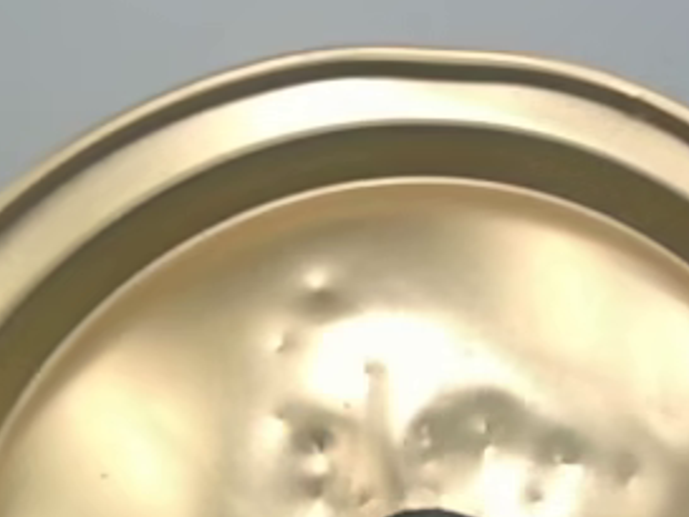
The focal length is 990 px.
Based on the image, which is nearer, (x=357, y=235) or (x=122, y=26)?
(x=357, y=235)

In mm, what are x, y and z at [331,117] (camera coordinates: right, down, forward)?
(-1, -21, 151)

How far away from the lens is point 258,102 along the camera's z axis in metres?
0.15

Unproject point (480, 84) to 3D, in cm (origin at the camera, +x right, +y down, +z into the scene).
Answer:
(2.1, -2.6, 15.0)

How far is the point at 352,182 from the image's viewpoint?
0.15 metres

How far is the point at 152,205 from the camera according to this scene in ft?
0.50

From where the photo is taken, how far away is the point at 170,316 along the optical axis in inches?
6.00

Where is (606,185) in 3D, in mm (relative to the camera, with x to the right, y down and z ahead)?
(40, -11, 148)

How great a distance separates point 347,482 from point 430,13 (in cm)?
19.5

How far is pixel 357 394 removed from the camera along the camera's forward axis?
14.5cm

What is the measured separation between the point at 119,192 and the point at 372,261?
0.04m

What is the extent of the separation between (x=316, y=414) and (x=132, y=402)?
1.05 inches

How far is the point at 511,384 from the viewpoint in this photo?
144 millimetres

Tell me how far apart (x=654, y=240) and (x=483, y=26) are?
6.72 inches

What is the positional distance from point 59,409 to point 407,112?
0.07m

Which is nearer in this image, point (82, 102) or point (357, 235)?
point (357, 235)

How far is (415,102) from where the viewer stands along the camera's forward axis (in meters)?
0.15

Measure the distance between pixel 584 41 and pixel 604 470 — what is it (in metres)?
0.20

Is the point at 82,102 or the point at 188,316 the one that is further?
the point at 82,102

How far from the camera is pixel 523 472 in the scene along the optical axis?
0.461ft

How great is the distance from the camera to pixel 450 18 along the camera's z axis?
304 mm
